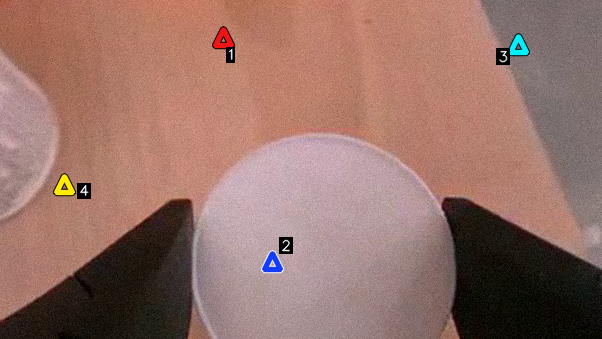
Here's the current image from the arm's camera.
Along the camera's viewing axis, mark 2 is 101 millimeters out.
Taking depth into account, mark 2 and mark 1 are 106 millimeters apart.
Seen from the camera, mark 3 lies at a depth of 1271 millimeters.
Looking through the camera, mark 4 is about 175 millimeters away.
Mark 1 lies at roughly 188 millimeters from the camera.
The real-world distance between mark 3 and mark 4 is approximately 1249 millimeters.
